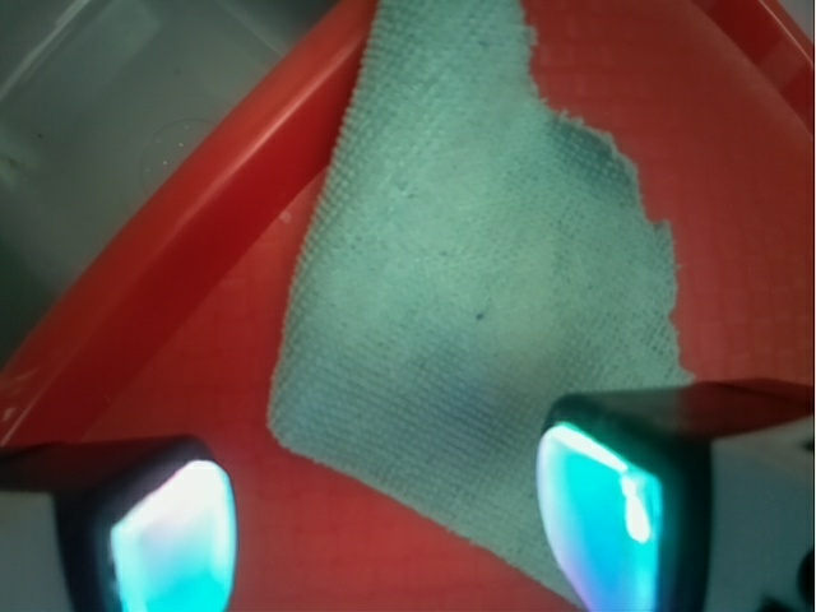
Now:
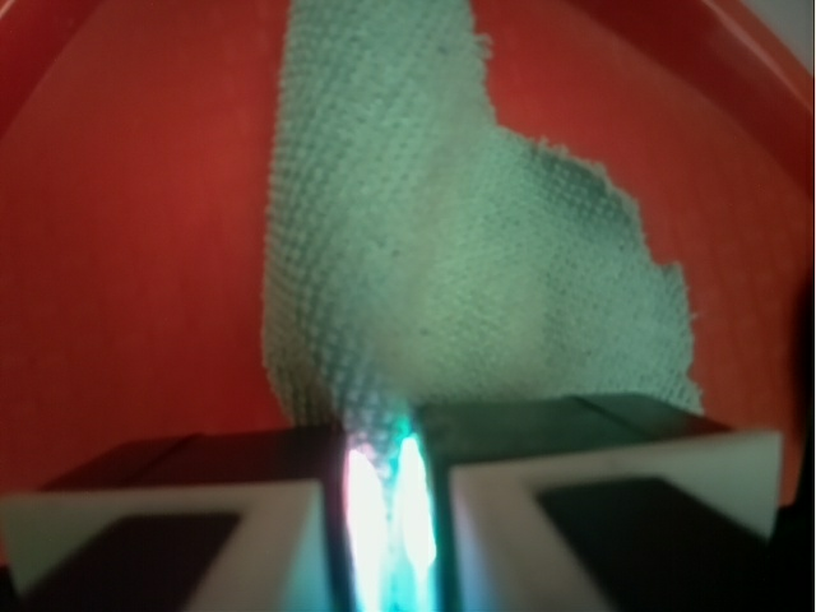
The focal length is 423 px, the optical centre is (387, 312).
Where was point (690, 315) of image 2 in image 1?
moved
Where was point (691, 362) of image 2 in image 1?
moved
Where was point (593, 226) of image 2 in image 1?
moved
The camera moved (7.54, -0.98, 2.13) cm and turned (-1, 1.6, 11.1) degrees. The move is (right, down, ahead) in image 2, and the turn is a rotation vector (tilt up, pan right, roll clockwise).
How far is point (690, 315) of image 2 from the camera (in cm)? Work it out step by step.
In image 1: it moved, so can't triangulate
Estimated depth ≈ 8.0 cm
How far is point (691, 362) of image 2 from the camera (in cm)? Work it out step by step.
In image 1: it moved, so can't triangulate
Estimated depth ≈ 8.0 cm
